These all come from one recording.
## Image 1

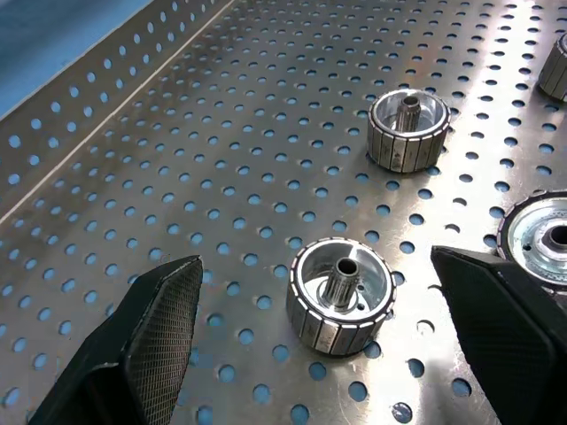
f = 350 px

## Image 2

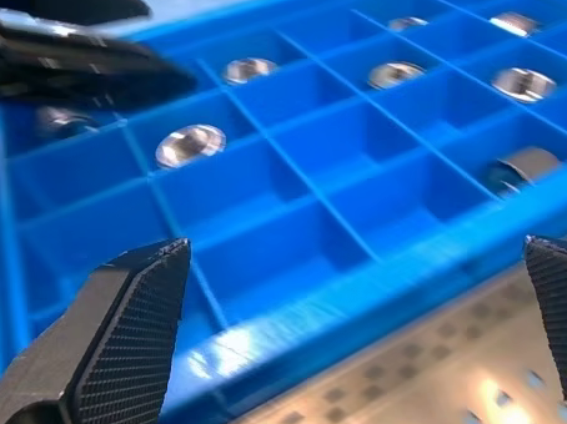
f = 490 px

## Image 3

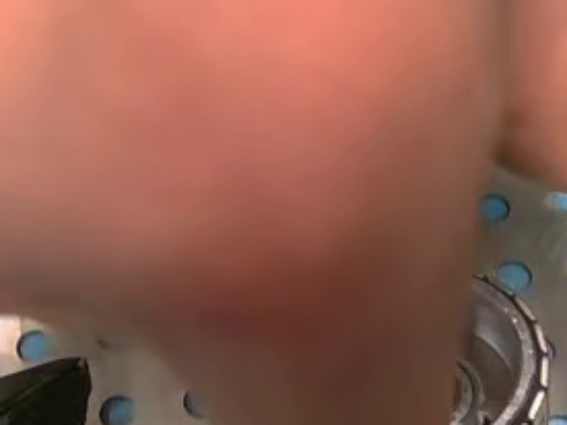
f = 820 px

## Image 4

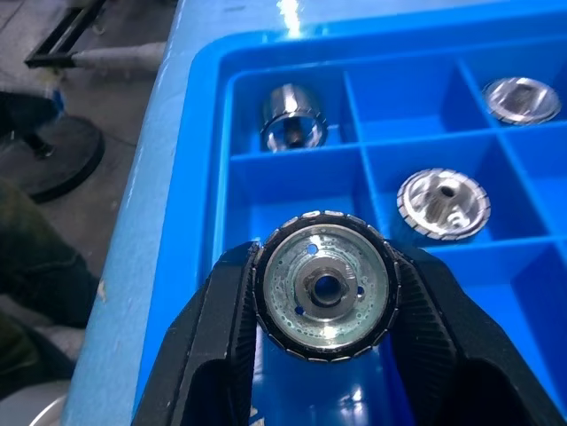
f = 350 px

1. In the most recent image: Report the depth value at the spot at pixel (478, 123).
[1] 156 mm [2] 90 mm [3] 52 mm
[1]
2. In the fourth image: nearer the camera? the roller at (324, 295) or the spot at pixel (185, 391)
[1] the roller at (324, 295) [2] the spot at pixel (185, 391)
[2]
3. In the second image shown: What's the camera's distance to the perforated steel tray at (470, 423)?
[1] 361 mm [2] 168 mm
[2]
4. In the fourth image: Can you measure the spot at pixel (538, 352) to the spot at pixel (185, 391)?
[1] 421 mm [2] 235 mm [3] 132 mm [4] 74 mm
[3]
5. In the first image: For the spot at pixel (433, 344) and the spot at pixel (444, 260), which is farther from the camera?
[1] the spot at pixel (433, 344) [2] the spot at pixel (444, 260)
[1]
